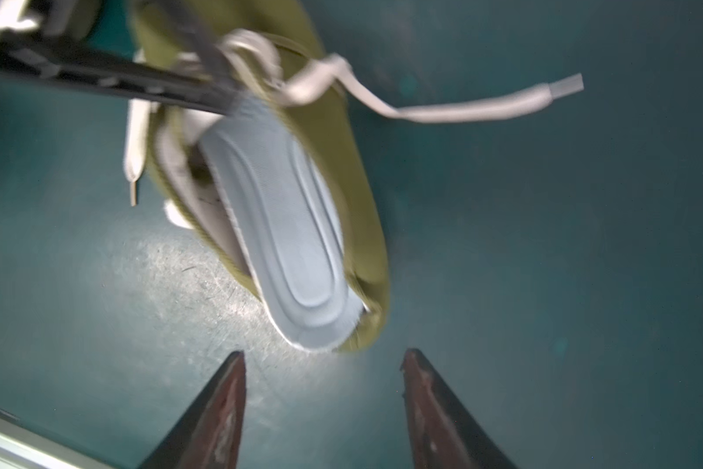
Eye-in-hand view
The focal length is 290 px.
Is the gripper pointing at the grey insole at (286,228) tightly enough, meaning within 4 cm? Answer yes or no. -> Yes.
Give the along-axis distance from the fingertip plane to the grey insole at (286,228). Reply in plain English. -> Looking down the gripper's axis, the fingertips are behind the grey insole at (286,228) by 8.6 cm.
